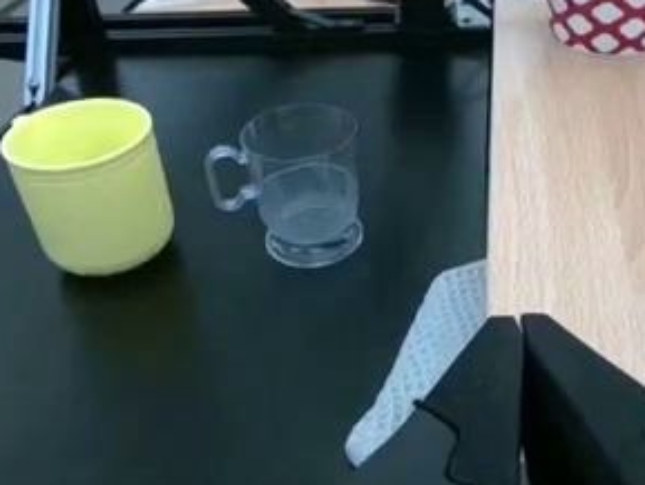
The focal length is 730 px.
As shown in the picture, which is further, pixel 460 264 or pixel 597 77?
pixel 460 264

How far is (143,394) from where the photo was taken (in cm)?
41.6

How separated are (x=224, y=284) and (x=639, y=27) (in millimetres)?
295

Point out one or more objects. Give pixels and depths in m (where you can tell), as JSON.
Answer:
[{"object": "clear glass cup", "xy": [297, 184]}, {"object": "yellow mug", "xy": [90, 184], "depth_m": 0.450}]

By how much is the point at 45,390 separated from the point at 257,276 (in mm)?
136

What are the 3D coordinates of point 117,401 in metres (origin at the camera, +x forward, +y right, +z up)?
(0.416, -0.108, -0.085)

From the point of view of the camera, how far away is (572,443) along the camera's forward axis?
71 millimetres

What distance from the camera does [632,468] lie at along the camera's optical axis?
0.06 metres

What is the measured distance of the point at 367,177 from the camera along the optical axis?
559 mm

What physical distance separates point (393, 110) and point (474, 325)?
29.5 cm

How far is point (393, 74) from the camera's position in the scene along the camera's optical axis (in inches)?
27.49

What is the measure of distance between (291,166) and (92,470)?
0.645ft

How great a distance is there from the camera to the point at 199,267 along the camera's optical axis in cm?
49.8

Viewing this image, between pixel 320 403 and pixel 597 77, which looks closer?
pixel 597 77

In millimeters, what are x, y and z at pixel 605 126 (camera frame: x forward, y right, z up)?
(305, 127, 52)

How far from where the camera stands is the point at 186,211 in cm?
55.2

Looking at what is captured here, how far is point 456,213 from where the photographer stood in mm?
508

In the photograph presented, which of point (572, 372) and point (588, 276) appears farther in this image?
point (588, 276)
